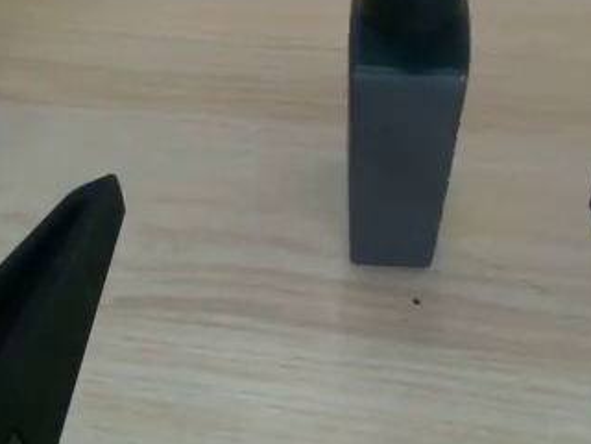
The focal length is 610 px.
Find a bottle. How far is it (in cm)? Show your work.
Location: (410, 89)
Edges: (350, 71), (466, 78)
Span in the image = sqrt((466 - 350)**2 + (78 - 71)**2) = 116 px
Physical span ~ 2.9 cm
Depth = focal length * physical span / span in the image = 610 * 2.9 / 116 = 15.2 cm
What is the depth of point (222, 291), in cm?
24.2
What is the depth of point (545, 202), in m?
0.262
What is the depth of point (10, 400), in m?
0.073
